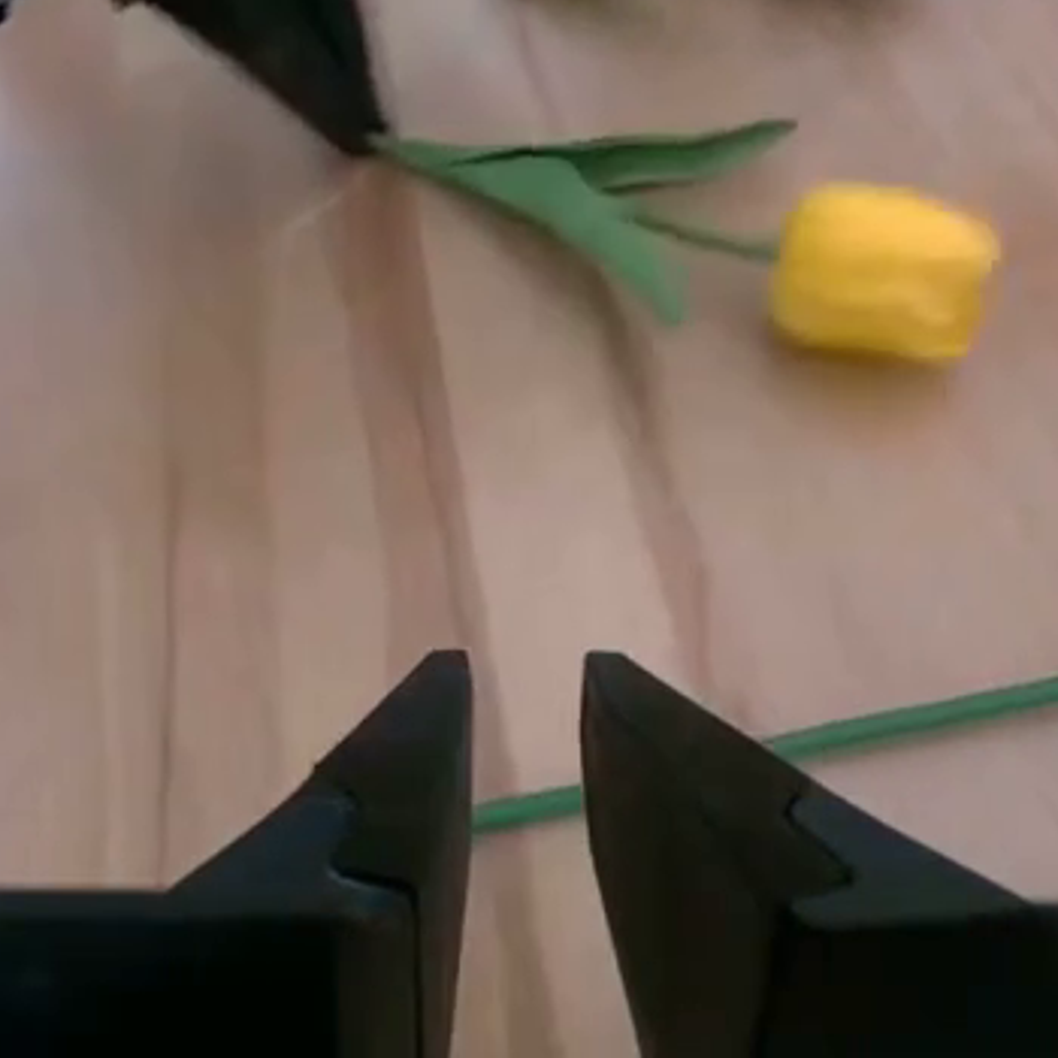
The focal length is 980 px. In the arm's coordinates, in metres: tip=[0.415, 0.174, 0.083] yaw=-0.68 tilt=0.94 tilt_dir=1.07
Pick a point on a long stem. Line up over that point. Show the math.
Long stem: pixel (950, 711)
Going straight down, the gripper lands at: (609, 860)
Offset right in the image ≈ 0.066 m
Offset up in the image ≈ 0.024 m
Image right, in the arm's axes = (cos(yaw), sin(yaw)) = (cos(-0.68), sin(-0.68)) = (0.778, -0.629)
Image up, in the arm's axes = (-sin(yaw), cos(yaw)) = (0.629, 0.778)
Move = offset right * image right + offset up * image up = 0.066 * (0.778, -0.629) + 0.024 * (0.629, 0.778) = (0.066, -0.023) m
Goal = tip + move = (0.415, 0.174) + (0.066, -0.023) = (0.481, 0.151) m
Length of the move = sqrt(0.066^2 + (-0.023)^2) = 0.070 m
Lined up to begin with (within 0.02 m)? 0.070 >= 0.02, so no
